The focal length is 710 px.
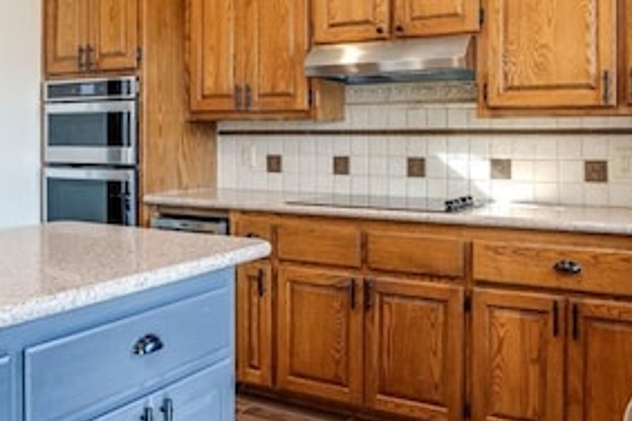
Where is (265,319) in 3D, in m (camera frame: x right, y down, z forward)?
(-0.23, 0.48, 3.27)

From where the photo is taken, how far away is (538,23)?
112 inches

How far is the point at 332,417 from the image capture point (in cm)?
316

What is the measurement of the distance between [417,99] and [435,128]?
166 mm

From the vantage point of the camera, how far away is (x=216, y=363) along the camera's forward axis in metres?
1.86

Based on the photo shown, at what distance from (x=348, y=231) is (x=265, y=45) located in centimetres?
107

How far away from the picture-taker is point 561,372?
8.81 ft

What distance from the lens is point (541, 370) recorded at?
272 centimetres

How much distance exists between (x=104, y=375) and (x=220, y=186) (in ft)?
8.39

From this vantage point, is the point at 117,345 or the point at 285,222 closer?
the point at 117,345

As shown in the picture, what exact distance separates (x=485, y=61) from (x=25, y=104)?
2.44m

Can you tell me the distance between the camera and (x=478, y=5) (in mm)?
2931

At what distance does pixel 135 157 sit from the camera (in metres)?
3.46

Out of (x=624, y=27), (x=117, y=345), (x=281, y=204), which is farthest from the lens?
(x=281, y=204)

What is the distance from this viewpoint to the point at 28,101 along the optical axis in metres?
3.77

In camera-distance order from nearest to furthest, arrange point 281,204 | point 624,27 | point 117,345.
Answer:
point 117,345 → point 624,27 → point 281,204

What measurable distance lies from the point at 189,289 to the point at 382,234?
1.35 metres

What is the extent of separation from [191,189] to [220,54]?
0.75 m

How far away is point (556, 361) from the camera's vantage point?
106 inches

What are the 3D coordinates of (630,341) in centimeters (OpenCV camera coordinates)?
(109, 44, 257)

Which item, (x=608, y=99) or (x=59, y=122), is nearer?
(x=608, y=99)

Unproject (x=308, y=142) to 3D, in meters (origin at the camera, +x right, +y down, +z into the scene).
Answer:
(-0.05, -0.37, 3.76)

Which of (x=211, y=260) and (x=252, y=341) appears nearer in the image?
(x=211, y=260)
